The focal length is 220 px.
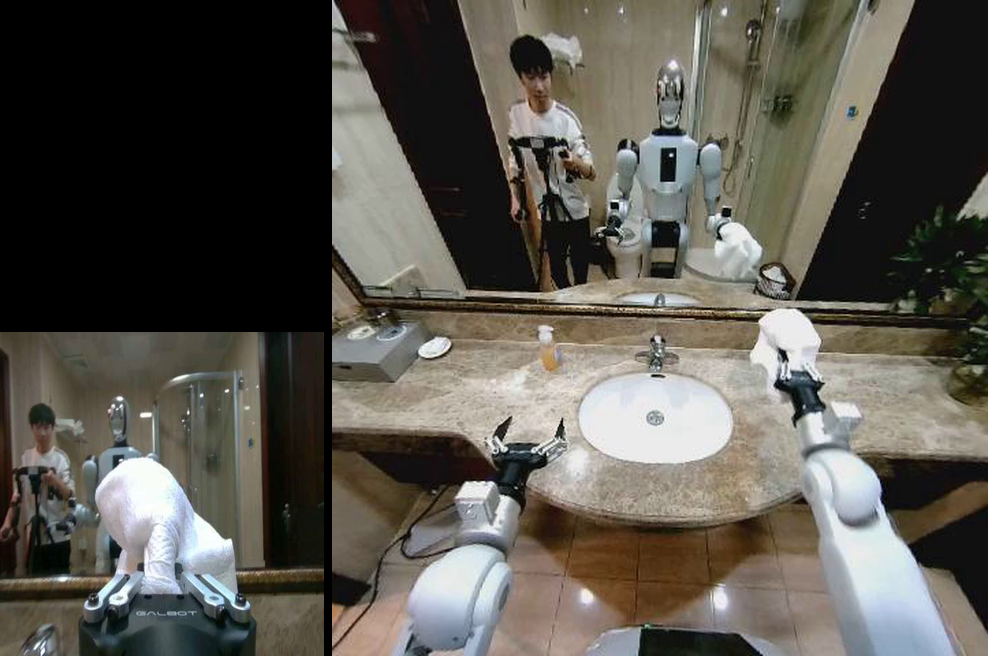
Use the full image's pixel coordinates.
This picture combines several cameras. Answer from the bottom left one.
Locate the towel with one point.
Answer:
(153, 527)

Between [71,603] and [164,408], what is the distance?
2.481 metres

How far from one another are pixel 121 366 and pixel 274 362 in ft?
5.607

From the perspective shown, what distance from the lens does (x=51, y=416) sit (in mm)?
1709

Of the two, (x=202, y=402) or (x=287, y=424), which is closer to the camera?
(x=287, y=424)

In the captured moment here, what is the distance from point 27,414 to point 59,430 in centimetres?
32.3

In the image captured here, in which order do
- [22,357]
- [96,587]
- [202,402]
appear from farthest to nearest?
1. [202,402]
2. [22,357]
3. [96,587]

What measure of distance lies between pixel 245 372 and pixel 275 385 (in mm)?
489

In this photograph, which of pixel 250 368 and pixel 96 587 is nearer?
pixel 96 587

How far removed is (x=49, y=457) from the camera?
176.8 centimetres

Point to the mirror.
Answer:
[226, 467]

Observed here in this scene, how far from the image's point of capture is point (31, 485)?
5.375 feet

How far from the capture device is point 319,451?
1.345 meters

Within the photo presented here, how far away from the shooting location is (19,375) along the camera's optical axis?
6.581 feet

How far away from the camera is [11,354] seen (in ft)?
6.511

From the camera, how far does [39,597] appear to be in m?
0.557

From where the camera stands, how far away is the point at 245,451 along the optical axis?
2.137 meters

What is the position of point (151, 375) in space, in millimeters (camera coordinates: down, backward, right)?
(-1183, -2917, -141)

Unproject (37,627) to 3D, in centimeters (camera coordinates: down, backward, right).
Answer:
(26.3, -55.4, -32.6)
